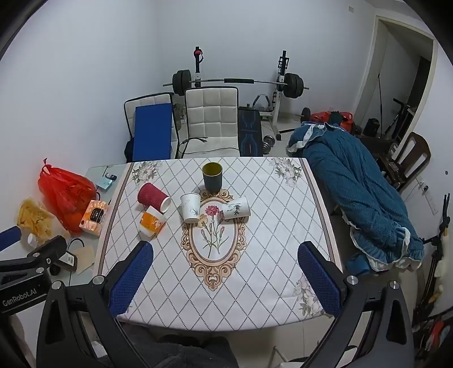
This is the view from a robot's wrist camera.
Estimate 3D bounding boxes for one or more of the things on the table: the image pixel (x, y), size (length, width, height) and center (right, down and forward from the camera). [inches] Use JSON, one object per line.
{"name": "orange and white cup", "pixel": [152, 221], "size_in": [3.4, 2.7, 3.0], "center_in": [-9.9, 5.4, 21.4]}
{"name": "white paper cup", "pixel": [239, 207], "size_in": [3.5, 2.2, 2.7], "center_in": [1.2, 3.7, 23.1]}
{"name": "white paper cup", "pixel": [190, 202], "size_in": [3.5, 2.4, 2.7], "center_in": [-4.8, 3.5, 23.2]}
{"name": "dark green cup", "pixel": [212, 171], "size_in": [2.8, 2.5, 4.2], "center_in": [-2.0, -0.7, 25.7]}

